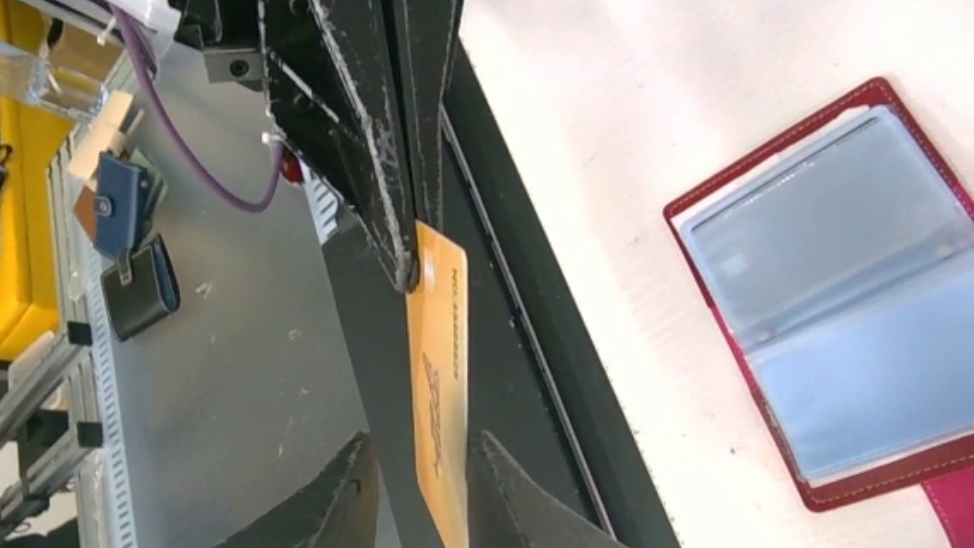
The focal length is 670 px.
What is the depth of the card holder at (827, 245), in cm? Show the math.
True size ≈ 15.7 cm
Edges: (782, 135), (945, 469)
Size in the image = √((945 − 782)² + (469 − 135)²) = 372 px
Distance = focal length × true size ÷ size in the image = 670 × 15.7 ÷ 372 = 28.3 cm
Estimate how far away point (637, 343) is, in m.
0.339
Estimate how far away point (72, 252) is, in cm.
81.2
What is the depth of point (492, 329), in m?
0.394
